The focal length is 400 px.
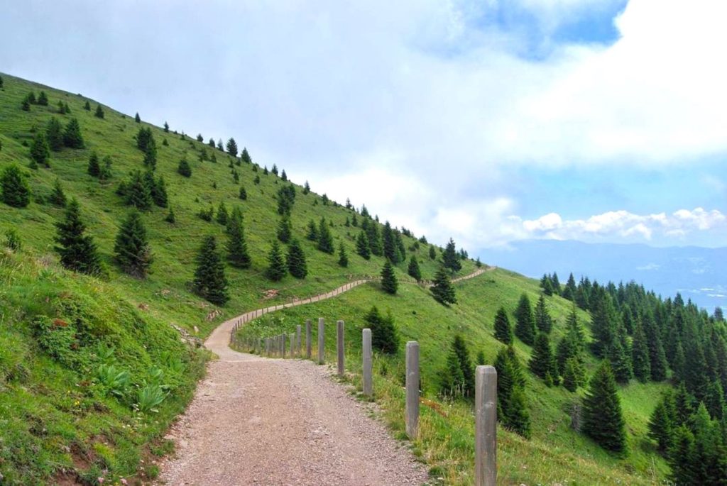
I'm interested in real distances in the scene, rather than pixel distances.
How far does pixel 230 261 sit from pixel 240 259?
158 cm

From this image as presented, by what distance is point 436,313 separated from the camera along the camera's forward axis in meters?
68.8

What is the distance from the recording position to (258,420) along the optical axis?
858 cm

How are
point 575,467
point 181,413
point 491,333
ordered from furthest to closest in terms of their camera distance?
point 491,333 → point 575,467 → point 181,413

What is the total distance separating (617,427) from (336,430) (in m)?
63.7

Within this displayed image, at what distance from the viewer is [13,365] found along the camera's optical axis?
20.0 feet

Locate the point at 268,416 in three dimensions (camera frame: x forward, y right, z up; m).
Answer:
(8.85, -2.07, -3.79)

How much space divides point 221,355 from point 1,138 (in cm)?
6703

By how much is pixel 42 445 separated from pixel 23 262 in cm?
760

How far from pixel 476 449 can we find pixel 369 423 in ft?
11.5

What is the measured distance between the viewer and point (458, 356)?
4950cm

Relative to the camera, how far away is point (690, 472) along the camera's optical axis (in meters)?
40.1

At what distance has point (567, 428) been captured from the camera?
55.0m

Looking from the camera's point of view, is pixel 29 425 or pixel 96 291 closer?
pixel 29 425

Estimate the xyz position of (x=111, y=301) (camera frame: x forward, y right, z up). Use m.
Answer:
(11.45, -7.14, -1.65)

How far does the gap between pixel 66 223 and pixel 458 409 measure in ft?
122

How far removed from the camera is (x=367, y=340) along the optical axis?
1023 centimetres

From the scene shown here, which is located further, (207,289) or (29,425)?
(207,289)

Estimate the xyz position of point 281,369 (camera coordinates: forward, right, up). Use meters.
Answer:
(14.67, -2.97, -4.61)

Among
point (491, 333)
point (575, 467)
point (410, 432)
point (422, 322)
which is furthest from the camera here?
point (491, 333)

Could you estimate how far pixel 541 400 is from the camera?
58031mm

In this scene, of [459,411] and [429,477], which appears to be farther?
[459,411]

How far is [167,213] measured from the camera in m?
69.2
